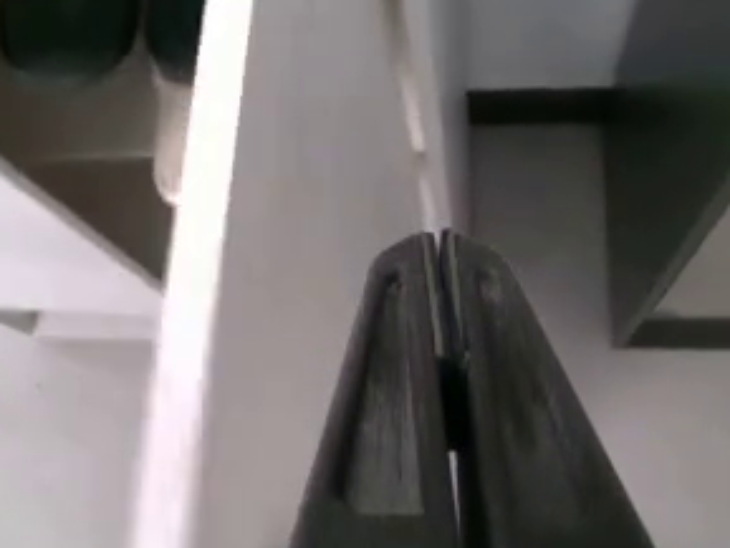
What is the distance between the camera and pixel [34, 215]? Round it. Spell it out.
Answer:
Sixty-five centimetres.
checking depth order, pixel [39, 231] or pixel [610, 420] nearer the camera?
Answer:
Pixel [39, 231].
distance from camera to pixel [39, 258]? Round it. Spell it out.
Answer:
Seventy-seven centimetres.
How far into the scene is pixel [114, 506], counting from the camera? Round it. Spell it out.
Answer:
Ninety-three centimetres.
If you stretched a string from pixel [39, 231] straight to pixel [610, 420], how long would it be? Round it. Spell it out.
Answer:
Sixty-five centimetres.
